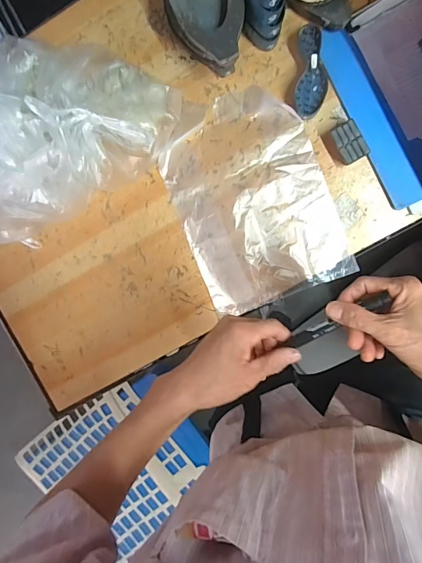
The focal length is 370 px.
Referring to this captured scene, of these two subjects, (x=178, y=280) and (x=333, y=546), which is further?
(x=178, y=280)

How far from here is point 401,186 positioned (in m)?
0.58

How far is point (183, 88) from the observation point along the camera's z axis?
0.59 meters

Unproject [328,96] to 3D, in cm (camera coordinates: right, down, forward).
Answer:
(19.2, -30.5, 56.3)

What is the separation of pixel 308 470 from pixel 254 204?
39.6cm

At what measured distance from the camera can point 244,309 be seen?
0.65 m

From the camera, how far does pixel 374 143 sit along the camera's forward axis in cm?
58.9

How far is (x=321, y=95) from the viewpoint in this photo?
543 millimetres

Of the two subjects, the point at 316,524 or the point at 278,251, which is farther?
the point at 278,251

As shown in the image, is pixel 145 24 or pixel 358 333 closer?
pixel 358 333

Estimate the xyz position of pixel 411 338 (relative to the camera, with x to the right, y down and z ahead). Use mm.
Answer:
(187, 51, 341)

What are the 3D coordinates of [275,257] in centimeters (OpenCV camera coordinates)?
(11.2, -4.4, 62.5)

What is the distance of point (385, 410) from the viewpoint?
0.62 m

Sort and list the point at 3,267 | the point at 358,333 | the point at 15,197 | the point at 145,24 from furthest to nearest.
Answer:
the point at 3,267 → the point at 145,24 → the point at 15,197 → the point at 358,333

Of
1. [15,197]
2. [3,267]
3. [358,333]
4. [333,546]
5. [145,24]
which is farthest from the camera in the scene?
[3,267]

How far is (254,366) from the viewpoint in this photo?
0.39m

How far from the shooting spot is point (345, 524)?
0.28 metres

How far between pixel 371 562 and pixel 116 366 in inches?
20.99

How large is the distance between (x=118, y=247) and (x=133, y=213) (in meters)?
0.07

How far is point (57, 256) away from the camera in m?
0.69

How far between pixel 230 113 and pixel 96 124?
0.22 m

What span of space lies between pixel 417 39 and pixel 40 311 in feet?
2.57

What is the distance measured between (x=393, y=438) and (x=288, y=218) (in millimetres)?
358
